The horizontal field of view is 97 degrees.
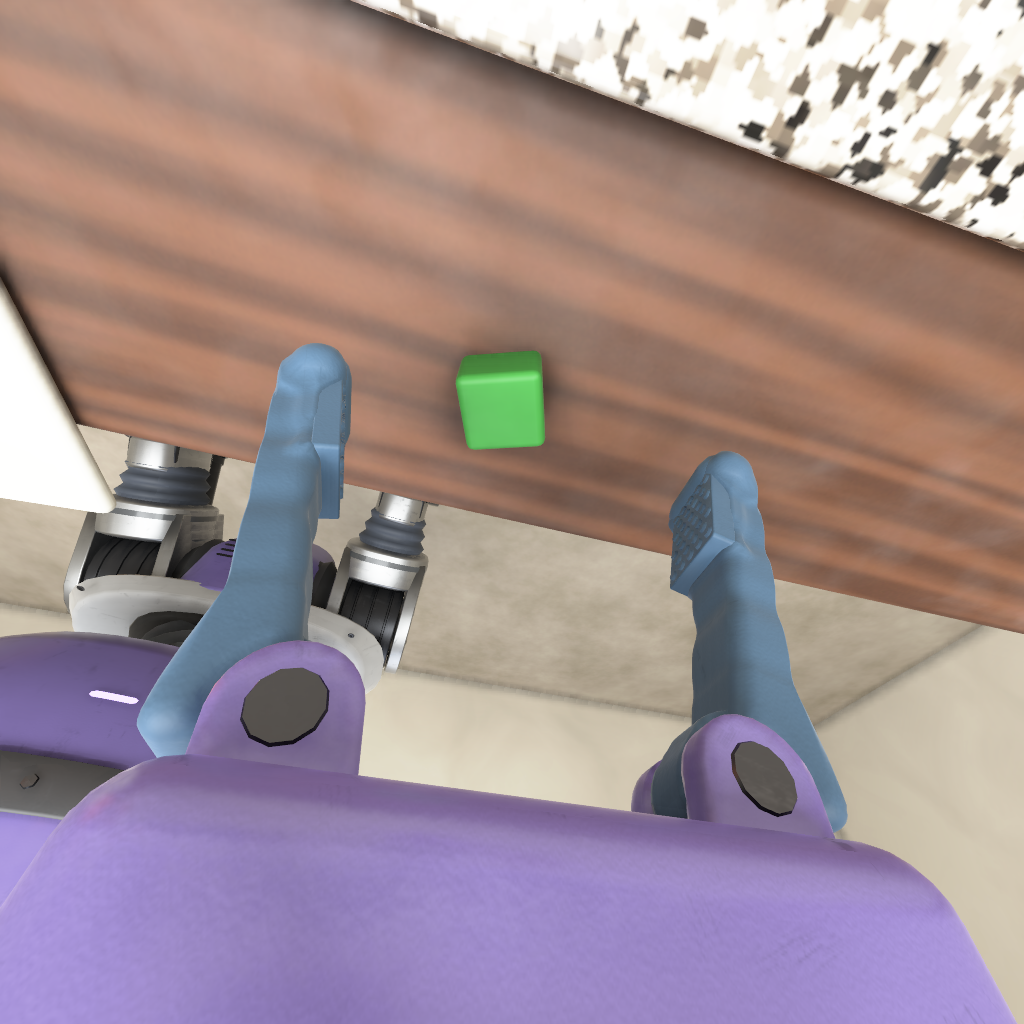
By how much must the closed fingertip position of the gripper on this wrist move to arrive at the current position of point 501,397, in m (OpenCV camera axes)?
(-0.008, -0.018, 0.021)

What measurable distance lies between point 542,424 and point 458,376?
1.34 inches

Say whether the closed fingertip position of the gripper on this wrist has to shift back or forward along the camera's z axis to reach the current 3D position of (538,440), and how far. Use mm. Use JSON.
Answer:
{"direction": "forward", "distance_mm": 32}

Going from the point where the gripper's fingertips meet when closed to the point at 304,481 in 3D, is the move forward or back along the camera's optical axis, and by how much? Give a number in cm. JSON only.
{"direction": "back", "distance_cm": 4.8}

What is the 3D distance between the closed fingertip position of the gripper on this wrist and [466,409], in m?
0.035

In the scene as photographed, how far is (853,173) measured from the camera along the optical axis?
0.119m

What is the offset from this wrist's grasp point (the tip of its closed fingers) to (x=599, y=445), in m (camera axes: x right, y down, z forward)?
(0.033, -0.007, 0.058)

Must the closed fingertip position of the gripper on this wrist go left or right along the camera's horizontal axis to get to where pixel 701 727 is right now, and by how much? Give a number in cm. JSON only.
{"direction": "right", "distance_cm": 2.6}

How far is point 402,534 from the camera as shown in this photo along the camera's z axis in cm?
66.3

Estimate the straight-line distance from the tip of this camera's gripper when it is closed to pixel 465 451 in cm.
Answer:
6.7

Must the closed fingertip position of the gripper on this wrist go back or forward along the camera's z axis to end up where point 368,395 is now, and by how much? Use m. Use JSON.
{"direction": "forward", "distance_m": 0.046}

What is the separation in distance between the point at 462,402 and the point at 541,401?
0.091 feet

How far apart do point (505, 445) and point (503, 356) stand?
0.032 m

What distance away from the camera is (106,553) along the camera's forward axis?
2.007ft

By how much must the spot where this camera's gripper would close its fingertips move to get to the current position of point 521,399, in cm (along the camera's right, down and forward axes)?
(-0.1, -1.8, 2.1)

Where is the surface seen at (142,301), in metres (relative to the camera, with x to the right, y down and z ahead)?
(-0.132, -0.075, 0.159)

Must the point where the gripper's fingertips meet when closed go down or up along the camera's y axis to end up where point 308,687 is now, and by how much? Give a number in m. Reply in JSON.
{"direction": "down", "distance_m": 0.043}

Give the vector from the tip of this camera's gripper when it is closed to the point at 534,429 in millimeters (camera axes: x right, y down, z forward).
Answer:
(4, -9, 29)

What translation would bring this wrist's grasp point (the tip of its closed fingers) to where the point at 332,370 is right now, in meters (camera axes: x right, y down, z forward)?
(-0.048, -0.013, -0.025)

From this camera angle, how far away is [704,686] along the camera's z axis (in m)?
0.088
